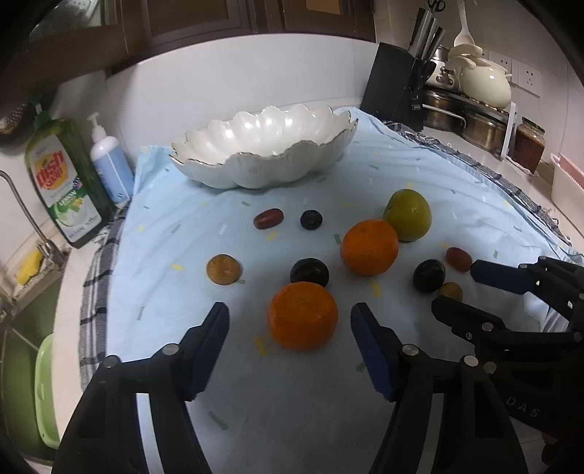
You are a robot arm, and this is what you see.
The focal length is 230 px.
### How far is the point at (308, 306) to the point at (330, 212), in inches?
approx 5.3 in

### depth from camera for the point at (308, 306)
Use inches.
About 5.0 in.

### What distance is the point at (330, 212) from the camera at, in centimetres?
That's 23.6 cm.

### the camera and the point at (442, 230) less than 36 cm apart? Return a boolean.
true

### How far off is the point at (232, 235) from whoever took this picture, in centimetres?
22.5 cm or so.

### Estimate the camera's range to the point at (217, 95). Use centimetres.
Estimated at 35.8 cm.

